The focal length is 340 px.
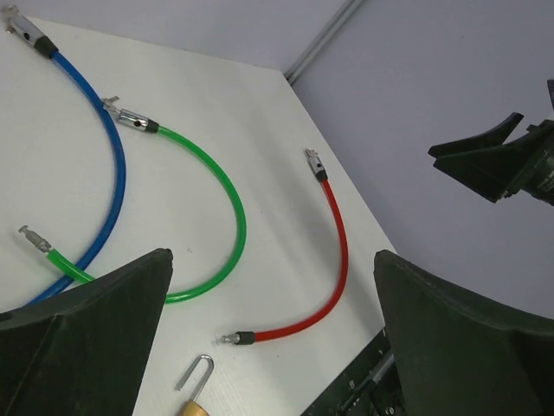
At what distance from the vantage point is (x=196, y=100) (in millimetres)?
656

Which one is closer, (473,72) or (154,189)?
(154,189)

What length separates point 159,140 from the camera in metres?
0.54

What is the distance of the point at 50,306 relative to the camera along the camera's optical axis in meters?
0.08

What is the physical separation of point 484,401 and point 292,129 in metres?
0.79

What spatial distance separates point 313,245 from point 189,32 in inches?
19.80

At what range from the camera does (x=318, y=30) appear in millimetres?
894

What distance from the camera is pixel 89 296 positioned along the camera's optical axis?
0.09 metres

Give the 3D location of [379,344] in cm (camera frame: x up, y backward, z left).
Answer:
(-24.8, -63.0, -18.9)

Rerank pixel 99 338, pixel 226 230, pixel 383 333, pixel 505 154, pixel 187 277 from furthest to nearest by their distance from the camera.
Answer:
pixel 383 333 > pixel 226 230 > pixel 187 277 > pixel 505 154 > pixel 99 338

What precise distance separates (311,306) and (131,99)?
0.46m

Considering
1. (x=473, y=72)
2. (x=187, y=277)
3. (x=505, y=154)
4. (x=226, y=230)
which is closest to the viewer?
(x=505, y=154)

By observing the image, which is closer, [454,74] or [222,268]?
[222,268]

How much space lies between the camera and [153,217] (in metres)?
0.46

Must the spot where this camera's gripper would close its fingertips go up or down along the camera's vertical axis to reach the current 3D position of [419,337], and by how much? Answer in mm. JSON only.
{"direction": "down", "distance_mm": 20}

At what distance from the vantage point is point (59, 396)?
0.244ft

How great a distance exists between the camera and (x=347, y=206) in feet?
2.63

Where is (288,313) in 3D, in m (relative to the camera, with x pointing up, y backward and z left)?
(-0.157, -0.525, -0.015)

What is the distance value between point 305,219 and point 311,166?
0.17 m

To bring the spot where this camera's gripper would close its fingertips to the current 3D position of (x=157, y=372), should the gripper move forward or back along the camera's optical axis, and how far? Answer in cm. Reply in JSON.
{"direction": "forward", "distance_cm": 21.9}

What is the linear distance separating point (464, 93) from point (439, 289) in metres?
0.79

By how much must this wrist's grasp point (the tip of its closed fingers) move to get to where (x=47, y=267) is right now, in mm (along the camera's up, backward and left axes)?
(-39, -205, 243)

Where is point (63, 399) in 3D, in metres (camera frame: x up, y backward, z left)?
(-0.043, -0.076, 0.049)

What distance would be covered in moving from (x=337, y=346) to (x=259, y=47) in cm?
70.6

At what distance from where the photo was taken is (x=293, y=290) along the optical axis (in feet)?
1.83

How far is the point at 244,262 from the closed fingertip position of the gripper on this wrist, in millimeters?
382

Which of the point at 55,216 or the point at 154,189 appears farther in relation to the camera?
the point at 154,189
